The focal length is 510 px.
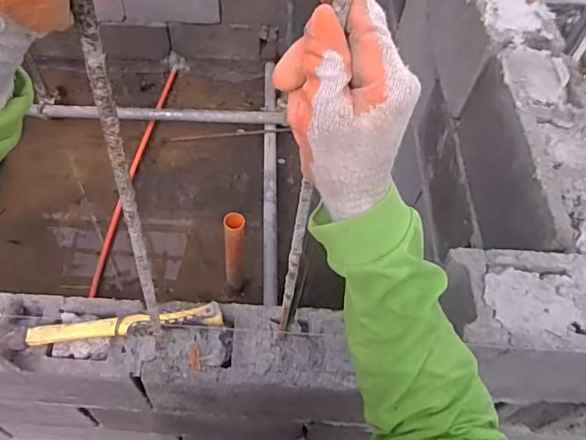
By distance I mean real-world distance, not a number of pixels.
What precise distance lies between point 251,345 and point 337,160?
47.6 cm

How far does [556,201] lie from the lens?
694 millimetres

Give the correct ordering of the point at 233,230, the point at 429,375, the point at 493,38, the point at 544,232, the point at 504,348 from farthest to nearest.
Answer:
1. the point at 233,230
2. the point at 493,38
3. the point at 544,232
4. the point at 504,348
5. the point at 429,375

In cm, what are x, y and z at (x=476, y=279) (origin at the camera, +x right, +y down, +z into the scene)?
(21.0, 6.9, 61.7)

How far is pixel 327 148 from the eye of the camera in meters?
0.331

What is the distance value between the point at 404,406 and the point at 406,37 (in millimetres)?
1186

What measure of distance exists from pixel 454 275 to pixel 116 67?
1.975 m

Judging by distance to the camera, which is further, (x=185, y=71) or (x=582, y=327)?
(x=185, y=71)

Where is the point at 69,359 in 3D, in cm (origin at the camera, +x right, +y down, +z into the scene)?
(-33.3, 20.7, 72.8)

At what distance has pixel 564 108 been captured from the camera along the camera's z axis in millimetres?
794

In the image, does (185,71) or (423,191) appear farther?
(185,71)

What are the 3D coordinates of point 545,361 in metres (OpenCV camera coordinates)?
(0.289, 0.163, 0.624)

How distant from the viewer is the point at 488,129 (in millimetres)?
865

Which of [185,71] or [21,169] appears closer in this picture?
[21,169]

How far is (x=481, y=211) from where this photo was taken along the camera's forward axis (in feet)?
2.905

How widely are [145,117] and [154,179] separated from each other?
0.270m

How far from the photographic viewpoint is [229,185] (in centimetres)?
195.5

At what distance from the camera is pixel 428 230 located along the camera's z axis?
3.792ft

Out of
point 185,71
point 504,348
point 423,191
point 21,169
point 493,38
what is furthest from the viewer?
point 185,71

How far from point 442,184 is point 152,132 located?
131.2 centimetres

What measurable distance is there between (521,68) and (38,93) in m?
1.789

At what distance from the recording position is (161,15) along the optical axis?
2.028 meters

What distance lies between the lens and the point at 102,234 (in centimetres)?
180.9
